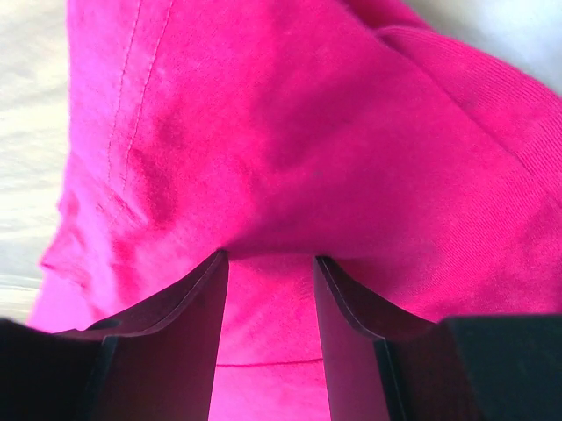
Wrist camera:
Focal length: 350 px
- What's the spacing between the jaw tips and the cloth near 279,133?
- 5.4 cm
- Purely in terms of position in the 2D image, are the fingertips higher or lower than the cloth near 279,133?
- lower
